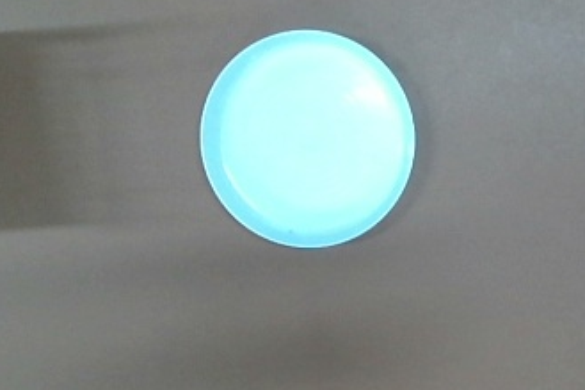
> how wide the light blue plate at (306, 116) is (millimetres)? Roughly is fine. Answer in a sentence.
The real width of the light blue plate at (306, 116) is roughly 185 millimetres.
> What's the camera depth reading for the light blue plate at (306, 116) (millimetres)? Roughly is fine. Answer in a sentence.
The light blue plate at (306, 116) lies at roughly 603 millimetres from the camera.
